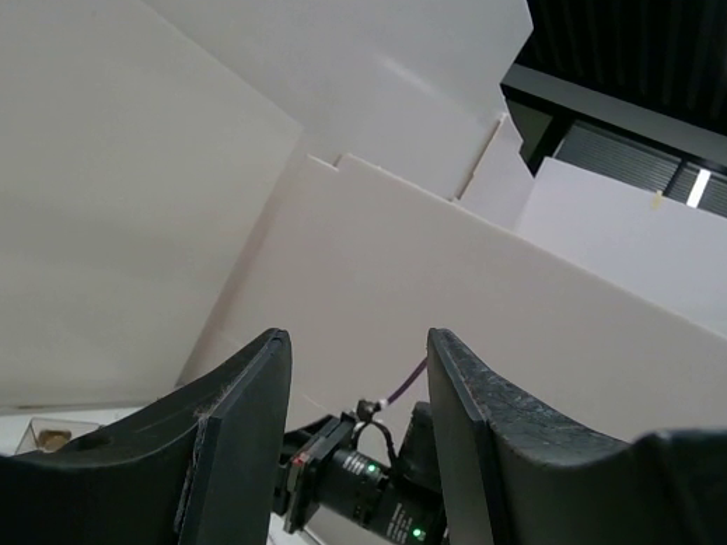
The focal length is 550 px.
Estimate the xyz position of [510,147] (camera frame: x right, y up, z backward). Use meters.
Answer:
(0.491, 0.415, -1.817)

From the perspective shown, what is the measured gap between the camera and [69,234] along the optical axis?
717 millimetres

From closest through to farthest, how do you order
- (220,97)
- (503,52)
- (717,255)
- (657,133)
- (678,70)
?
1. (220,97)
2. (503,52)
3. (717,255)
4. (678,70)
5. (657,133)

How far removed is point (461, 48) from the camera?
1.285 metres

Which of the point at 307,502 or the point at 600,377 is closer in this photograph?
the point at 307,502

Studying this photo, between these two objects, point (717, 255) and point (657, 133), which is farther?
point (657, 133)

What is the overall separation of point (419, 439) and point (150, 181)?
1.784 ft

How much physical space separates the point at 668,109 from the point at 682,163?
355mm

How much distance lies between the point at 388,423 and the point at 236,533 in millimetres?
783

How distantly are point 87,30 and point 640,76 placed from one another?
11.275 feet

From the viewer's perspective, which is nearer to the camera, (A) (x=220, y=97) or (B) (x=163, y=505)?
(B) (x=163, y=505)

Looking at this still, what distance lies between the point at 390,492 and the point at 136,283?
0.558m

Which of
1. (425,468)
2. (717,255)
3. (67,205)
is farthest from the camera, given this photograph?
(717,255)

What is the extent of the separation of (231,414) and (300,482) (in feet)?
1.309

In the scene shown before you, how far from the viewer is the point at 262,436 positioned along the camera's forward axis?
0.112 metres

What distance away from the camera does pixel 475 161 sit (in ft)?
5.461

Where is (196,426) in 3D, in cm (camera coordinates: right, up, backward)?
(-2.5, -2.3, -8.2)

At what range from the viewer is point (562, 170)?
213.2 centimetres

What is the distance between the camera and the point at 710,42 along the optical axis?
2.716 meters

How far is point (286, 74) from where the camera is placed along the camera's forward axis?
89.2 cm

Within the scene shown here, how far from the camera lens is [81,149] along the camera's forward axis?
0.679m

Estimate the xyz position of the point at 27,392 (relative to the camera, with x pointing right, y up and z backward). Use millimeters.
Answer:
(-471, -169, -774)

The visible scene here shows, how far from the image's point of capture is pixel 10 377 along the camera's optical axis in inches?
29.24
